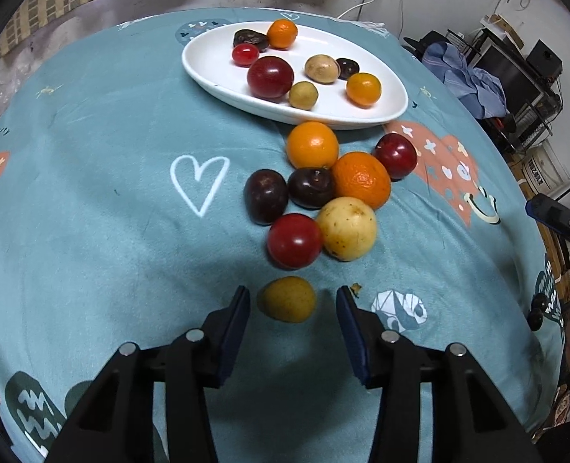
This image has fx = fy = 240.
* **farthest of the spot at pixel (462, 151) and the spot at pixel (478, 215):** spot at pixel (462, 151)
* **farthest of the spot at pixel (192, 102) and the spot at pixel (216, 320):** spot at pixel (192, 102)
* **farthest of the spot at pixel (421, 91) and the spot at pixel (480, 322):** spot at pixel (421, 91)
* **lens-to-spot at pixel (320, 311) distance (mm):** 130
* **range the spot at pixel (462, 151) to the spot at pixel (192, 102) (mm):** 323
